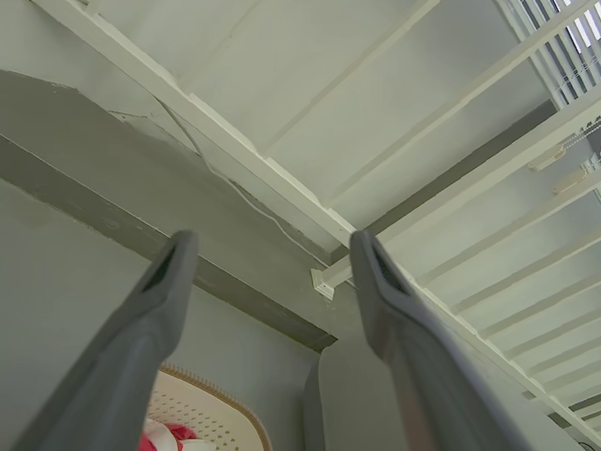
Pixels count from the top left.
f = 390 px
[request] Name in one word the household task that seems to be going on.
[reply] Laundry
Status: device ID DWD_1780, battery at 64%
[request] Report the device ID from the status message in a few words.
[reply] DWD_1780
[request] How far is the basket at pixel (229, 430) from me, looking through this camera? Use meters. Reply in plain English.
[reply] Looking through the camera, the basket at pixel (229, 430) is about 0.520 m away.
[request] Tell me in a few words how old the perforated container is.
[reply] Can't tell from the photo
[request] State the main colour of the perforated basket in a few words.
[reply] Cream or off-white
